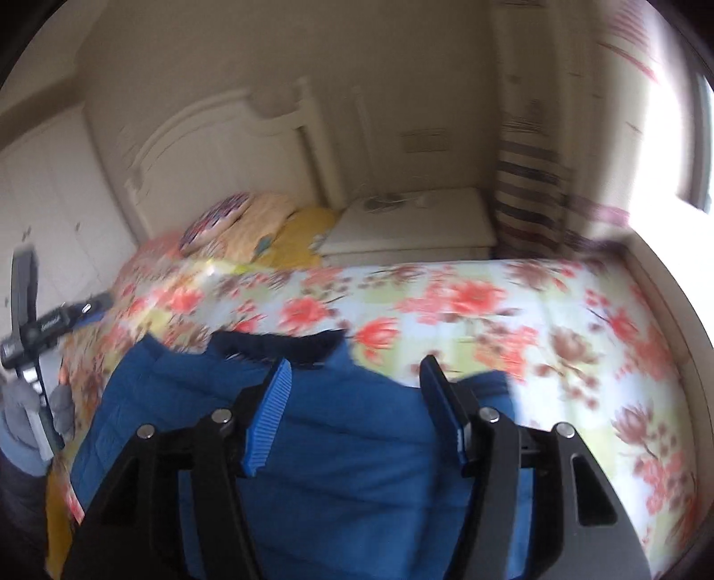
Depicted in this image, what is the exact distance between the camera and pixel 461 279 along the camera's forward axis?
1.199 feet

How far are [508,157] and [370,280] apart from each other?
0.583 metres

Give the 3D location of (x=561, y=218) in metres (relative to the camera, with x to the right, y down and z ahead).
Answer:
(0.461, -0.171, 0.477)

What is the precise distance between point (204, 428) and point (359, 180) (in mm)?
1125

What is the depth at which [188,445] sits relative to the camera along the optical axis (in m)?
0.063

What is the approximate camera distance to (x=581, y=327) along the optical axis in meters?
0.245

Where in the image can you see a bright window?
(670, 134)

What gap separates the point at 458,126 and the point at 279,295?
2.895 feet

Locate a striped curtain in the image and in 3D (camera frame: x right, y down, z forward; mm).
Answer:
(531, 196), at (481, -267, 611)

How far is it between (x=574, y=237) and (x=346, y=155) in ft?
2.993

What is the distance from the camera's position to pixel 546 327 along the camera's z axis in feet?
0.868

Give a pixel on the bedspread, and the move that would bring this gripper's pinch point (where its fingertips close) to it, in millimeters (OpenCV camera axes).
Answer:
(536,321), offset (212, -4, 147)

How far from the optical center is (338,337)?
292 millimetres

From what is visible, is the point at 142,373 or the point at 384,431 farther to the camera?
the point at 142,373

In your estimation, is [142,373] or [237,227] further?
[237,227]

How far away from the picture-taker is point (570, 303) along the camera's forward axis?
0.278 metres

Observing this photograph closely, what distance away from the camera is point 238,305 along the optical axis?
454mm

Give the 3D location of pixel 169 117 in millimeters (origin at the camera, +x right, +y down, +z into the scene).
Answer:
(-1015, -962, 1004)

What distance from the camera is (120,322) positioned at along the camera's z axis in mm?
434

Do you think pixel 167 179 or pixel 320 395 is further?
pixel 167 179
